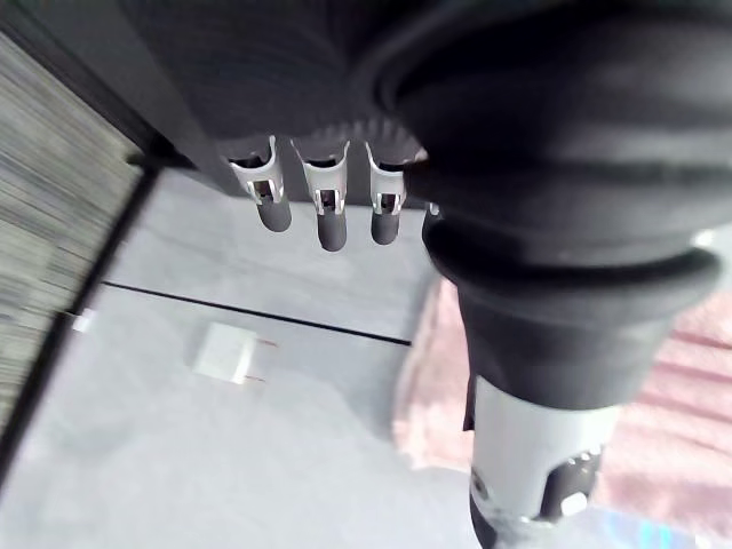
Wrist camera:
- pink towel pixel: (687, 388)
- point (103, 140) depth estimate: 628 mm
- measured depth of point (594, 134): 40 mm
